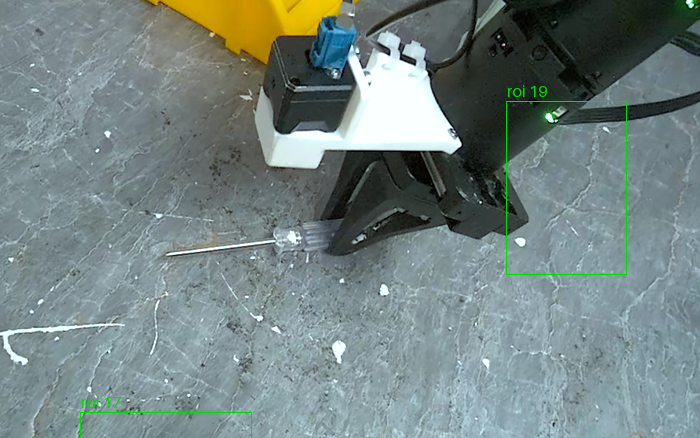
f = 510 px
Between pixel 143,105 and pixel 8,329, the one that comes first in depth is pixel 8,329.
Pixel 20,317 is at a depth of 0.257 m.
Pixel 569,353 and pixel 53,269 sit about 0.322 m from each other.
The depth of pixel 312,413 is 0.275 m.
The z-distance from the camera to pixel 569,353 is 0.346 m.
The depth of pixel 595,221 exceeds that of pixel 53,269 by 0.140 m.
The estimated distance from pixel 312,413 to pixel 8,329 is 0.177 m.
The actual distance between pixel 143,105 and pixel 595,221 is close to 0.342 m.
